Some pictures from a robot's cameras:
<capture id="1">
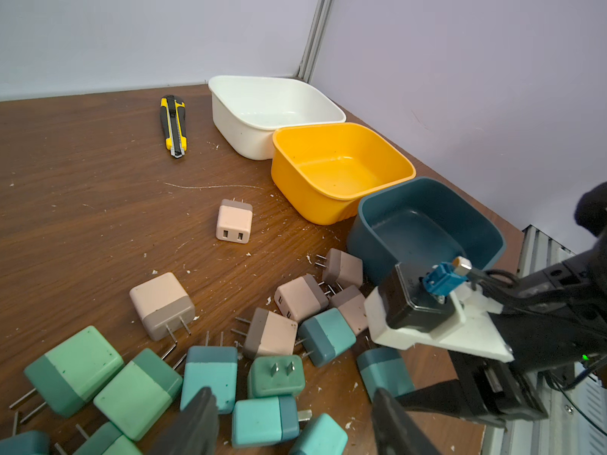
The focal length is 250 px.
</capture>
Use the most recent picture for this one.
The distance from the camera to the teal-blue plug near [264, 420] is 0.175 meters.
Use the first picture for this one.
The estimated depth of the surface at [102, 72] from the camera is 0.448 meters.
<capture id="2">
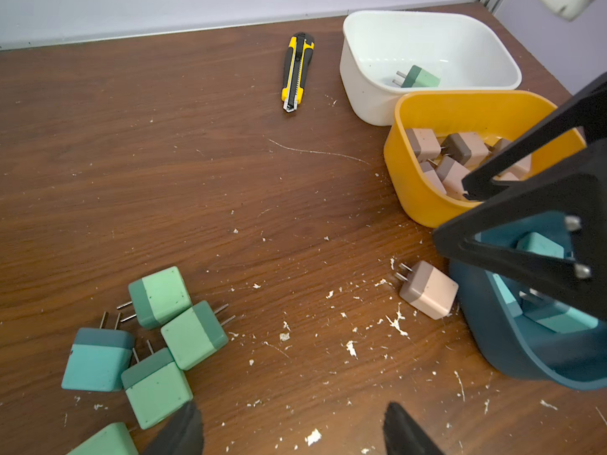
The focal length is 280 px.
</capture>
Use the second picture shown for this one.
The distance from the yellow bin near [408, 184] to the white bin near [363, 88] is 0.142 meters.
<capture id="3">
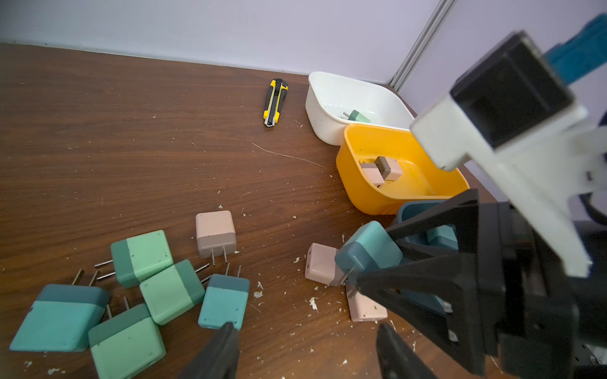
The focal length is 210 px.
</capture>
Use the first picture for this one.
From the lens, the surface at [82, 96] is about 0.421 meters away.
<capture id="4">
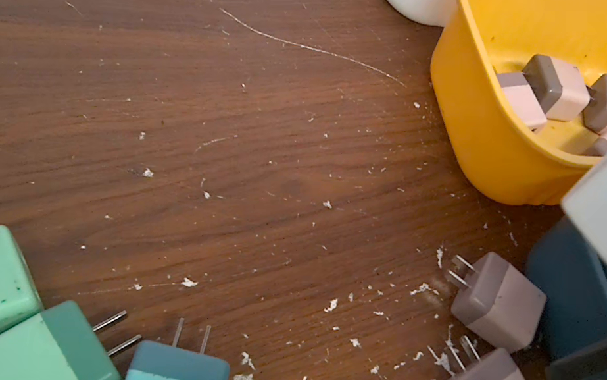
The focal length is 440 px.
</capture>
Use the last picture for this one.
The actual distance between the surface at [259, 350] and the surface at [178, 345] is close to 0.041 meters.
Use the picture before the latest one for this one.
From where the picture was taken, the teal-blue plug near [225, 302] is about 0.210 meters away.
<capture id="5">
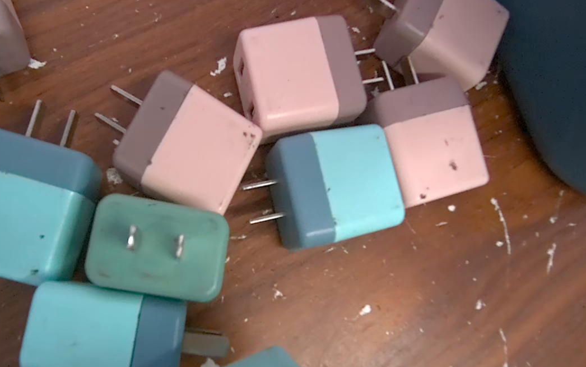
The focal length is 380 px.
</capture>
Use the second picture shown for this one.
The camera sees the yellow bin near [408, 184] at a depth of 0.338 meters.
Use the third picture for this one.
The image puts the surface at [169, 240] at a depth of 0.248 meters.
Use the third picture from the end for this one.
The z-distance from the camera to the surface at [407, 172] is 0.476 meters.
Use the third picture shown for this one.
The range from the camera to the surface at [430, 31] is 0.648 meters.
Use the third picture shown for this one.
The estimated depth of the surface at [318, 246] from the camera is 0.275 meters.
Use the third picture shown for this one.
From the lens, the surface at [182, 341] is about 0.204 meters away.
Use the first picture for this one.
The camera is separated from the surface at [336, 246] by 0.374 meters.
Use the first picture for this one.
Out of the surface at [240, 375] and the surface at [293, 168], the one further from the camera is the surface at [293, 168].
